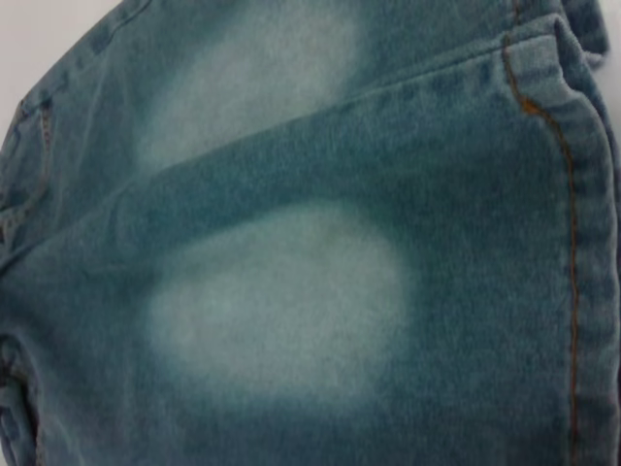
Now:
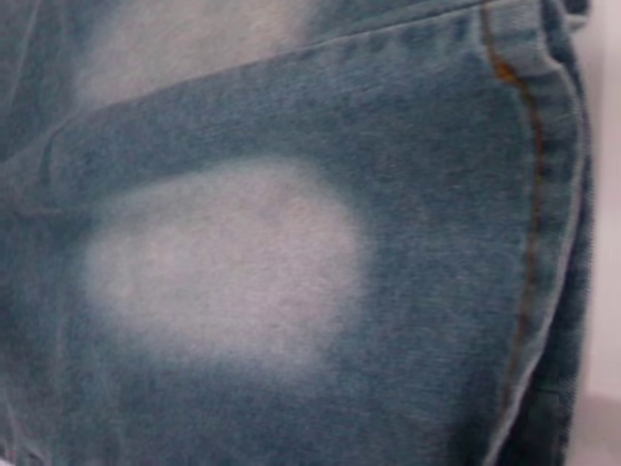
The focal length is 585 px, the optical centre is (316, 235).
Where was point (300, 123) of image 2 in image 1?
[342, 168]
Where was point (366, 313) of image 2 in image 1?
[415, 341]
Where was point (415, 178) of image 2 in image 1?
[454, 210]
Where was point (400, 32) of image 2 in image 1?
[429, 80]
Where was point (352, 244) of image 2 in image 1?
[398, 276]
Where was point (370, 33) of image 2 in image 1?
[402, 83]
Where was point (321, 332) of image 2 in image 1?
[374, 363]
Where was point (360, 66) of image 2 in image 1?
[395, 112]
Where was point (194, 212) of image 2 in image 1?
[248, 258]
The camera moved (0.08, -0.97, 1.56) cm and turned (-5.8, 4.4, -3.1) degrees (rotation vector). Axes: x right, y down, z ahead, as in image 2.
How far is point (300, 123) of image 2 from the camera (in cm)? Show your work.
Same point in image 1: (342, 168)
Lens distortion: small
With the camera's turn undone = (342, 168) rotated by (5.8, -4.4, 3.1) degrees = (302, 107)
Disparity in y = 107 - 123 = -16 px
Pixels from centre = 107 - 235 = -128 px
Depth = (focal length * move down - pixels from centre * move ahead) / disparity = (585 * (-0.97) - (-128) * 1.56) / (-16) = (-567.45 - (-199.68)) / (-16) = -367.77 / (-16) = 23.0 cm
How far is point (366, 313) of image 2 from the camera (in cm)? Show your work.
Same point in image 1: (415, 341)
Lens distortion: small
With the camera's turn undone = (415, 341) rotated by (5.8, -4.4, 3.1) degrees = (364, 284)
Disparity in y = 284 - 313 = -29 px
Pixels from centre = 284 - 235 = 49 px
Depth = (focal length * move down - pixels from centre * move ahead) / disparity = (585 * (-0.97) - 49 * 1.56) / (-29) = (-567.45 - 76.44) / (-29) = -643.89 / (-29) = 22.2 cm
